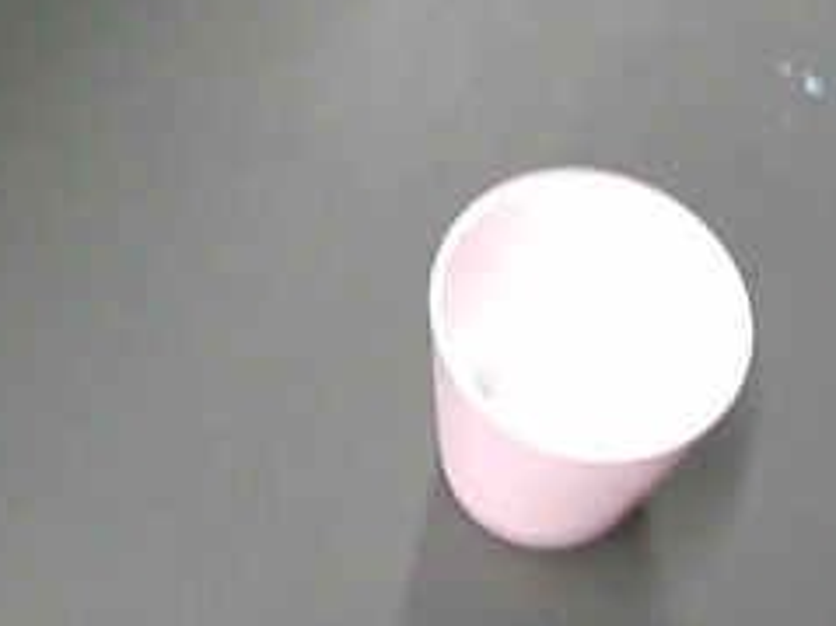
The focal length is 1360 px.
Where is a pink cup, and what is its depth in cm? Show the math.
Pixel: (589, 302)
Edges: (591, 169), (591, 540)
Span in the image = 540 - 169 = 371 px
Real span: about 9.4 cm
Distance = focal length * real span / span in the image = 1360 * 9.4 / 371 = 34.5 cm
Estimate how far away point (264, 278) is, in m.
0.398
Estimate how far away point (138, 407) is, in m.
0.372
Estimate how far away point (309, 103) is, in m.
0.430
